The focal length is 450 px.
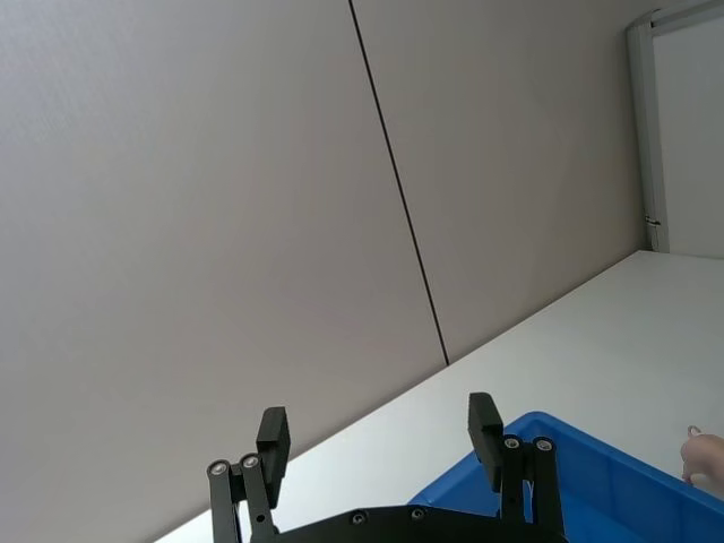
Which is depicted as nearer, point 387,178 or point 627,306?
point 387,178

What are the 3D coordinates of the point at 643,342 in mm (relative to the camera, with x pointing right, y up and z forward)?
(343, -94, 542)

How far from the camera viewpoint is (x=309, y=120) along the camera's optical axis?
0.483 m

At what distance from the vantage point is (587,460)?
0.340 meters

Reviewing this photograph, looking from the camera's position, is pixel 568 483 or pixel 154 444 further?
pixel 154 444

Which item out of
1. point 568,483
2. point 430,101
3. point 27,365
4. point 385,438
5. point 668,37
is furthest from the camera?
point 668,37

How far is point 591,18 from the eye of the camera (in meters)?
0.634

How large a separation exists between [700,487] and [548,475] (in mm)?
313

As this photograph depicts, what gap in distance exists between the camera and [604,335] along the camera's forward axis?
0.577 metres

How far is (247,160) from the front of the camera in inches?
18.13

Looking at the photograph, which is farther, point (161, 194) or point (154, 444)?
point (154, 444)

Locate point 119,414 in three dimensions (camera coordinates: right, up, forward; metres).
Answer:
(-0.246, -0.150, 0.444)

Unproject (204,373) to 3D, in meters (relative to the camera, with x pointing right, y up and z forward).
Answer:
(-0.171, -0.116, 0.476)

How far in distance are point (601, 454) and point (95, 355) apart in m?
0.448

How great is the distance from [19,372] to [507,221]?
58.8 cm

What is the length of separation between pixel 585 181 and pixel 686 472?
460 mm

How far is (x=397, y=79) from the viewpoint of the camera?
521 mm

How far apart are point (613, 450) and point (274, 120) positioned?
1.391ft

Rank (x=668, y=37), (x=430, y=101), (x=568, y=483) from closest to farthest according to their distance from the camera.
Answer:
1. (x=568, y=483)
2. (x=430, y=101)
3. (x=668, y=37)

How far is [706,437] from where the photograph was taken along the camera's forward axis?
335 mm

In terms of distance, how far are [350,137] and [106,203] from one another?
258 millimetres

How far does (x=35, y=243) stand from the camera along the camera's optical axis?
0.391 m

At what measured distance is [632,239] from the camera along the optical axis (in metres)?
0.765
